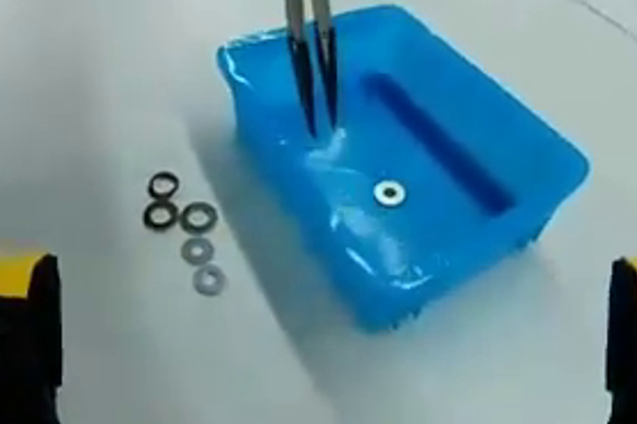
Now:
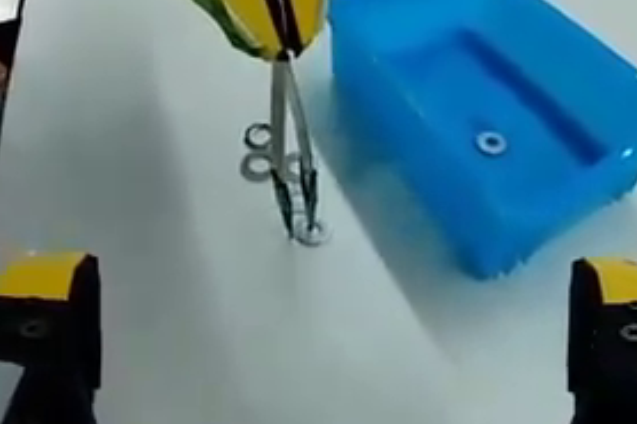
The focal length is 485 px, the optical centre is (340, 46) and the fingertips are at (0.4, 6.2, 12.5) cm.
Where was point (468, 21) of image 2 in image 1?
[377, 65]
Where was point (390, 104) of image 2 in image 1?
[286, 156]
